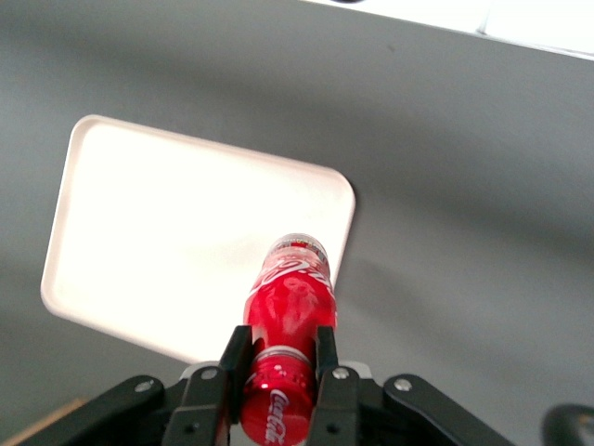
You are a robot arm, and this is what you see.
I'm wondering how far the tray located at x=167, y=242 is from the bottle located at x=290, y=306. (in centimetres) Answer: The distance is about 33.6 cm.
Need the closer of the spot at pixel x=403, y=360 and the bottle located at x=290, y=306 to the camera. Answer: The bottle located at x=290, y=306, by the look of it.
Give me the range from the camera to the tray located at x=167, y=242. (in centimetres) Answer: Depth: 44.6 cm.
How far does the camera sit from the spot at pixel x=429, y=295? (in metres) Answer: That's 0.397 m.
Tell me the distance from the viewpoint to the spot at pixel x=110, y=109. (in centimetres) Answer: I'd say 45.6 cm.
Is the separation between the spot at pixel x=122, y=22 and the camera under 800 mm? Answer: yes
